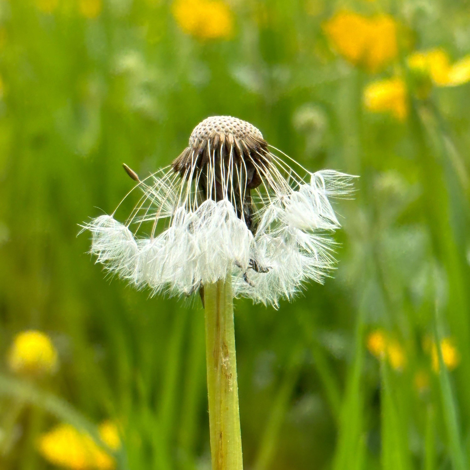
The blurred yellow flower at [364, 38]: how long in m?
0.028

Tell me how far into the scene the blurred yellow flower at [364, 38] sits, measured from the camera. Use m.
0.365

